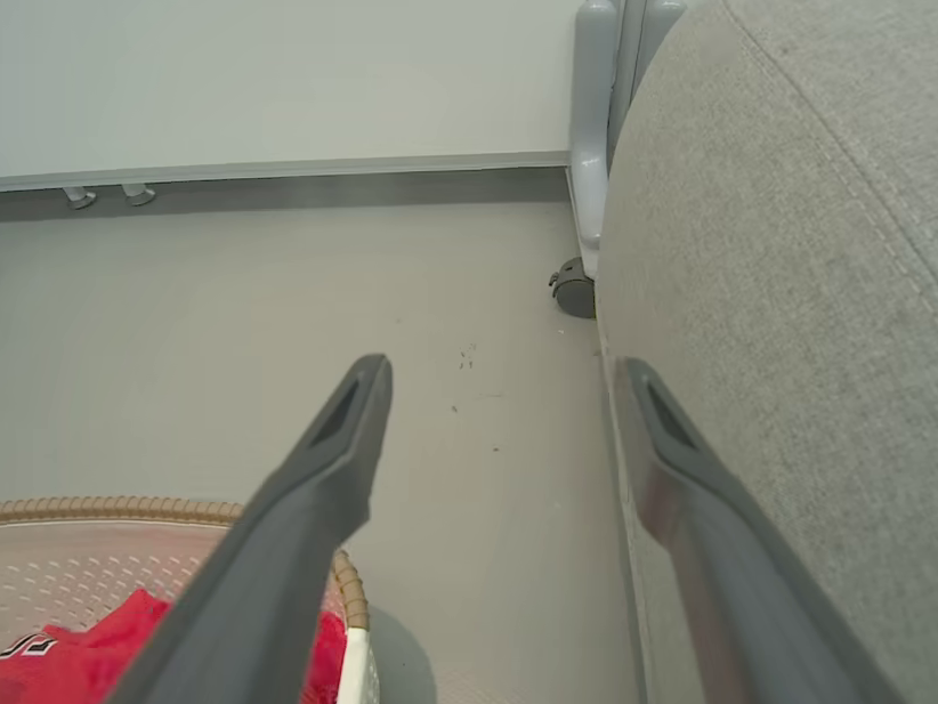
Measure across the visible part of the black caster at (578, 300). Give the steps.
Actual size ~ 6.0 cm
Edge pixels: (560, 267), (589, 319)
Apparent size = sqrt((589 - 560)**2 + (319 - 267)**2) = 60 px
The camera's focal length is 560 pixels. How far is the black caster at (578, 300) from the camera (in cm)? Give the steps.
Depth = focal length * actual size / apparent size = 560 * 6.0 / 60 = 56.0 cm
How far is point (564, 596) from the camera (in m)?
0.391
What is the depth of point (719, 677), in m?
0.064
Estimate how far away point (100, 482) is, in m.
0.478
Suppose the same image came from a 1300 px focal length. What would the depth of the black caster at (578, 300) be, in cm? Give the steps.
Depth = focal length * actual size / apparent size = 1300 * 6.0 / 60 = 130.0 cm
